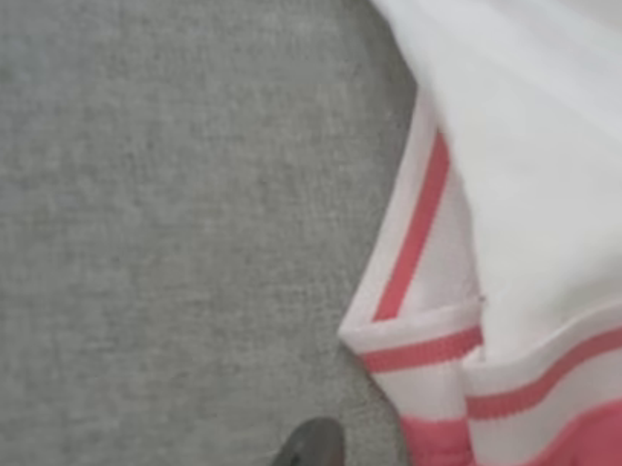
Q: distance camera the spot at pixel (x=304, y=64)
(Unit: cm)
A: 14.4
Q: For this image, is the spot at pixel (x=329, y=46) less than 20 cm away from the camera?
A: Yes
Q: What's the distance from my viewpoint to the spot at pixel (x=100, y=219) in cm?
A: 12.3
